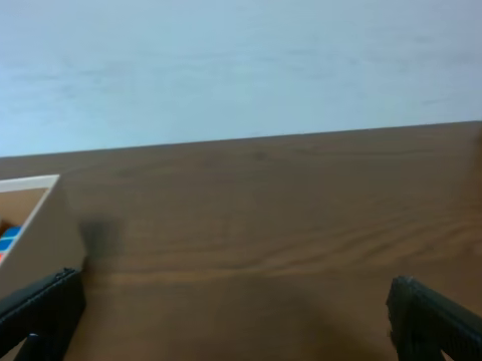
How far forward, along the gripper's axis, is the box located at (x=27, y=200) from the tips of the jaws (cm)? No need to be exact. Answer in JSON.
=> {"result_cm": 21}
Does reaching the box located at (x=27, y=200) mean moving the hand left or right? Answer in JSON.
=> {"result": "left"}
